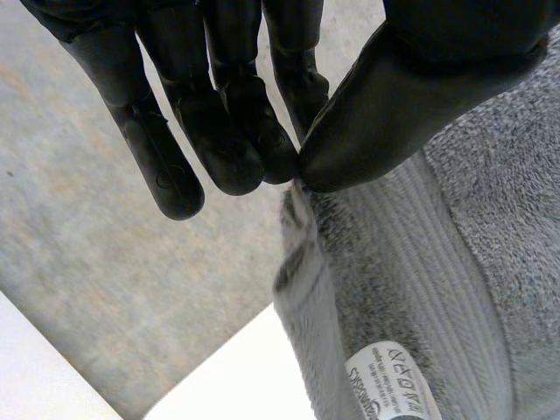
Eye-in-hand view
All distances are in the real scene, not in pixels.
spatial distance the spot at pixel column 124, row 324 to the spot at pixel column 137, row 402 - 147 millimetres
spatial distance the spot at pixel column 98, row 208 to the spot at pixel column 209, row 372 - 352 millimetres
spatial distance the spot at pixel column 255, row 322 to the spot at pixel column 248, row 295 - 54 millimetres
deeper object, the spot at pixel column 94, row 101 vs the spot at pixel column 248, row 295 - the spot at pixel column 248, row 295
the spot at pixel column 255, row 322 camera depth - 675 millimetres
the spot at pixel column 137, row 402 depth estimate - 622 millimetres
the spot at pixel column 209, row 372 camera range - 614 millimetres
